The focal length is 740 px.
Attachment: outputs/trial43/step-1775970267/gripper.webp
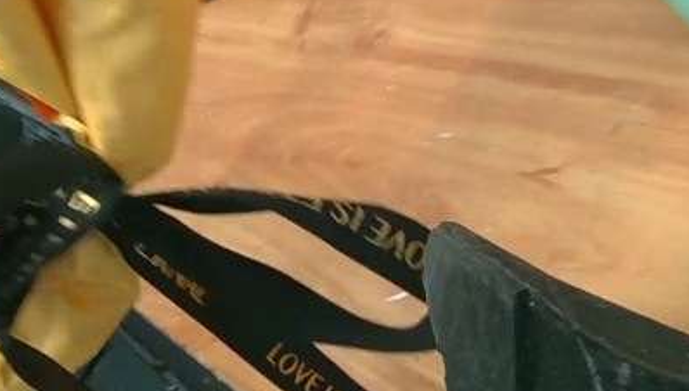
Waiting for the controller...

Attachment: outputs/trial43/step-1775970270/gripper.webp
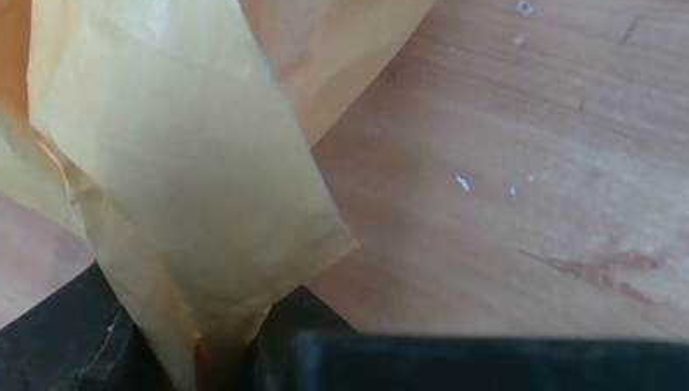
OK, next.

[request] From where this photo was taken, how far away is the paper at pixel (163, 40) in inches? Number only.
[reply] 2.7
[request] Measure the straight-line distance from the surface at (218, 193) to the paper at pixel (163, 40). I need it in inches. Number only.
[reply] 0.7
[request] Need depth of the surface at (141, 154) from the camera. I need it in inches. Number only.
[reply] 2.9
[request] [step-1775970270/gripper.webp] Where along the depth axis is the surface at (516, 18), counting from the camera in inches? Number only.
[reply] 6.4
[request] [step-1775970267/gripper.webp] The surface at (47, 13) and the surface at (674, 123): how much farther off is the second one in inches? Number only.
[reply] 8.9
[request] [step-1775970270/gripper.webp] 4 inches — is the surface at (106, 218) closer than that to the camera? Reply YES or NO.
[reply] YES.
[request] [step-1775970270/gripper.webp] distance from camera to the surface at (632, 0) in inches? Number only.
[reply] 6.2
